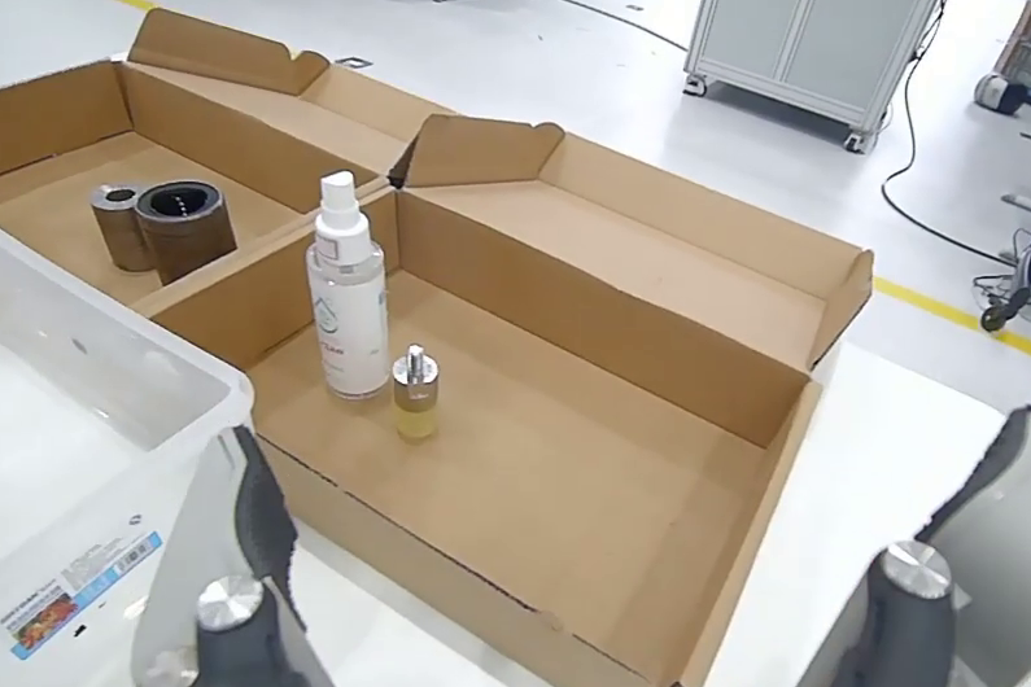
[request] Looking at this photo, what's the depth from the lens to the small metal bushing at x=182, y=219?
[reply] Roughly 14.7 in from the viewpoint.
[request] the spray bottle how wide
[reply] Looks like 1.5 in.
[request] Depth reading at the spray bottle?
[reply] It's roughly 12.7 in from the lens.
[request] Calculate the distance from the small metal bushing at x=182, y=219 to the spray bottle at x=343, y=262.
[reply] Approximately 5.4 in.
